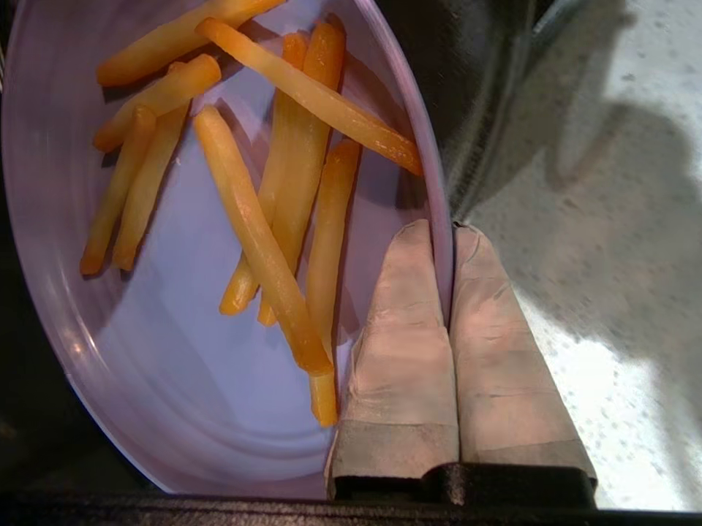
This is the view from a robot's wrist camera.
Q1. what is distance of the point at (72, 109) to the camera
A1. 8 in.

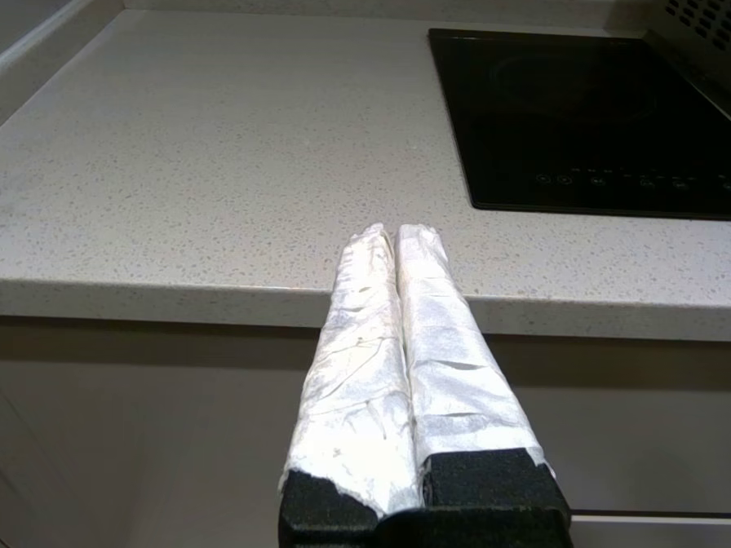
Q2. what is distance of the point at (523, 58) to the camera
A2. 28 in.

